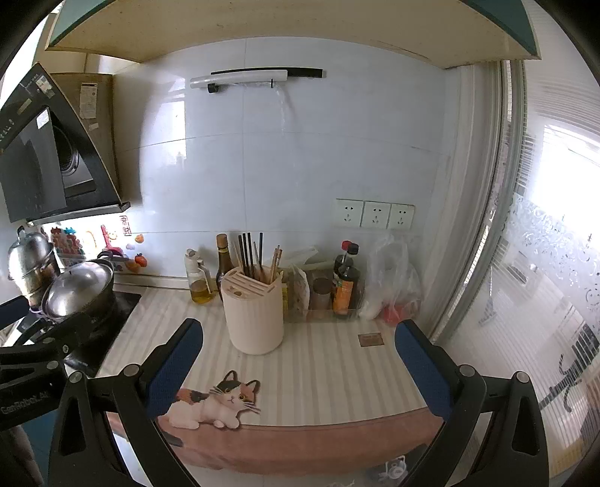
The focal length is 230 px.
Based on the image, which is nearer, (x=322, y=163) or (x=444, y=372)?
(x=444, y=372)

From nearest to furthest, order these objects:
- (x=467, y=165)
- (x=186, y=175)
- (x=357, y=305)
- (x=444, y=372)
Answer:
(x=444, y=372) < (x=467, y=165) < (x=186, y=175) < (x=357, y=305)

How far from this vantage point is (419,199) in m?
0.645

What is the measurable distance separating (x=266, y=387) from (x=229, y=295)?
0.240 m

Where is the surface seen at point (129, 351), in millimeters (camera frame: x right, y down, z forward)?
(-499, 287, 502)

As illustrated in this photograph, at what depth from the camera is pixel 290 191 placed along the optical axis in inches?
24.75

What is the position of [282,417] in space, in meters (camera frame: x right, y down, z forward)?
(-0.036, 0.358, 0.418)

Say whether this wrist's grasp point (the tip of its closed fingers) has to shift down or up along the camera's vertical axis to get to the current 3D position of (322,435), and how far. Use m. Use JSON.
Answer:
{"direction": "down", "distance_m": 0.348}

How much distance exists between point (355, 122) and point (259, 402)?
732 mm

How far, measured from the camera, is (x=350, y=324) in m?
0.674

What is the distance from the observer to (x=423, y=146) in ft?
1.828

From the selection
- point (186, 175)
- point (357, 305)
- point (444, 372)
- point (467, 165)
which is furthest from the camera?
point (357, 305)

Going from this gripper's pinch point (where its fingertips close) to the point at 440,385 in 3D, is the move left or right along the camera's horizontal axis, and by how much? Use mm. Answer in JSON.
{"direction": "right", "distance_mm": 52}

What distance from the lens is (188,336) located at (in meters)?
0.093

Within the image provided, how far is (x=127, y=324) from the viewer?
0.586m

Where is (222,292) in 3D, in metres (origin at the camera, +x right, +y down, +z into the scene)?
(-0.172, 0.084, 0.498)

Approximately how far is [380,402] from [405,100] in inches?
30.99

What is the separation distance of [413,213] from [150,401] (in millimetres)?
758

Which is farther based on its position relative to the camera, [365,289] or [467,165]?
[365,289]

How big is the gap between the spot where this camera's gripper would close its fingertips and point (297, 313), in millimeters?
572

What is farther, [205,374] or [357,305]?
[357,305]

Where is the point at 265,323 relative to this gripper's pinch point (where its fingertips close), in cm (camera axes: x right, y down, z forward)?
(-7.9, 12.4, 39.3)

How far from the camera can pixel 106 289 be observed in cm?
52.9

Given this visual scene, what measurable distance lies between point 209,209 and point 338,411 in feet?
2.095

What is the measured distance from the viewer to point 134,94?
42.9 centimetres

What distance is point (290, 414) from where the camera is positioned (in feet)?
1.396

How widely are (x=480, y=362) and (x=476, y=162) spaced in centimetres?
56.1
